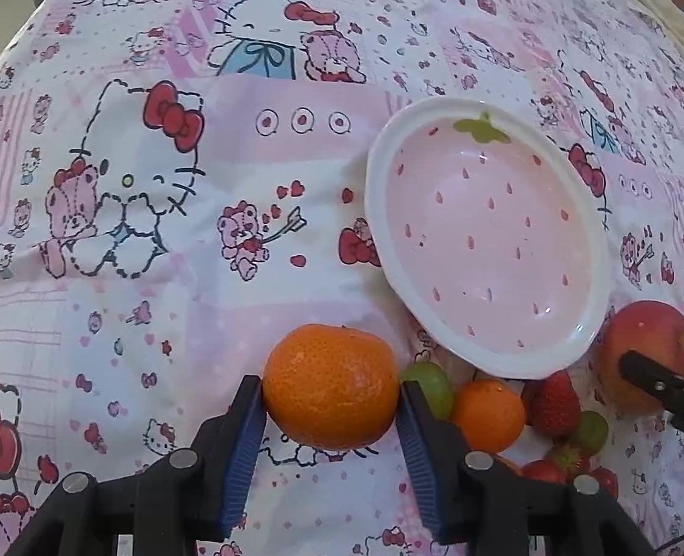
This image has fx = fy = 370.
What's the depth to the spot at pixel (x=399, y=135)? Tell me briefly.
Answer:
Roughly 22.4 centimeters.
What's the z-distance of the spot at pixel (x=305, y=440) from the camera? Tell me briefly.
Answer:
Around 10.2 centimeters.
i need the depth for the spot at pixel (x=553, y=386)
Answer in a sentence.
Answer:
It's about 18.5 centimeters away.
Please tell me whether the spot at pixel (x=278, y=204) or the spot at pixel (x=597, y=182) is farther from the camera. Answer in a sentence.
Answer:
The spot at pixel (x=597, y=182) is further away.
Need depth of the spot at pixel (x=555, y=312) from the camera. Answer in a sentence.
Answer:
It's about 23.3 centimeters away.
